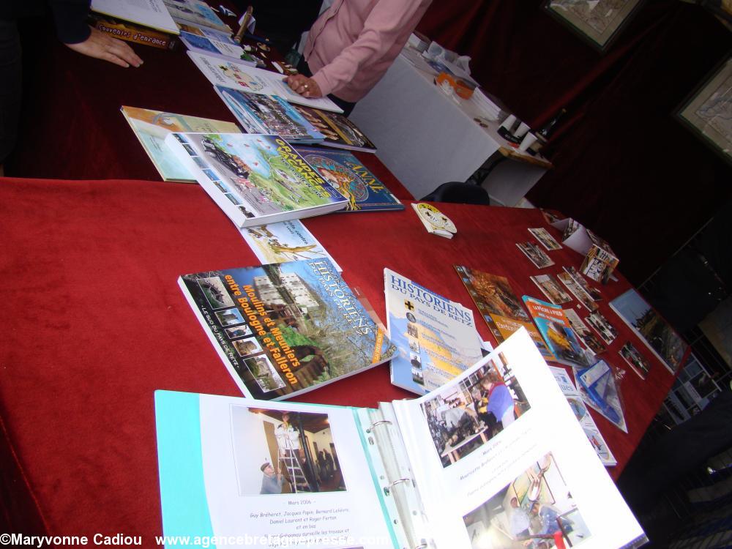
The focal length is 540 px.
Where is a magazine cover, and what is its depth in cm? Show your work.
Location: (285, 326)
Edge pixels: (186, 298), (394, 352)
Apparent span = √((394 − 186)² + (352 − 298)²) = 215 px
Physical span ≈ 30.5 cm
Distance from the camera = focal length × physical span / apparent span = 540 × 30.5 / 215 = 76.6 cm
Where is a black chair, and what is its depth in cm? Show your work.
Location: (459, 194)
Edge pixels: (422, 198), (487, 195)
Apparent span = √((487 − 422)² + (198 − 195)²) = 65 px
Physical span ≈ 21.9 cm
Distance from the camera = focal length × physical span / apparent span = 540 × 21.9 / 65 = 181.9 cm
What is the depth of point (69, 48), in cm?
106.7
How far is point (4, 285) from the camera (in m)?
0.618
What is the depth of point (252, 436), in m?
0.599
